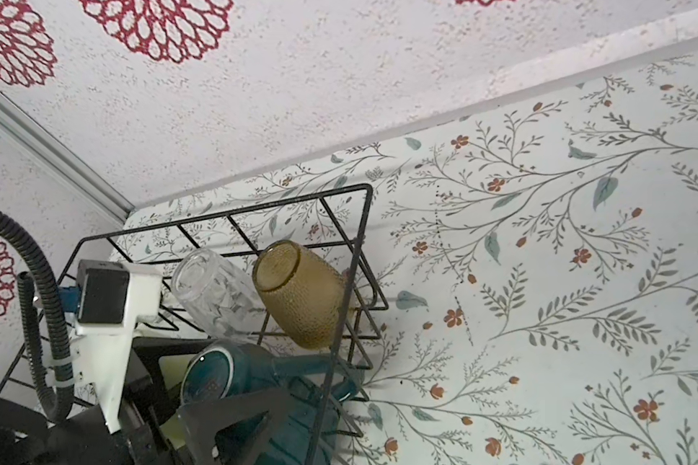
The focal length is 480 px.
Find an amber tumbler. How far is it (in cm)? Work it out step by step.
Location: (296, 279)
Endpoints: (262, 253), (336, 327)
Size in the image = √((336 − 262)² + (327 − 253)²) = 105 px
Real size ≈ 8.8 cm
Depth = focal length × real size ÷ size in the image = 480 × 8.8 ÷ 105 = 40.2 cm
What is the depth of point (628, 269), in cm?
35.4
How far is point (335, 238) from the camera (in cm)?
54.4
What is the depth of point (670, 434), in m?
0.289
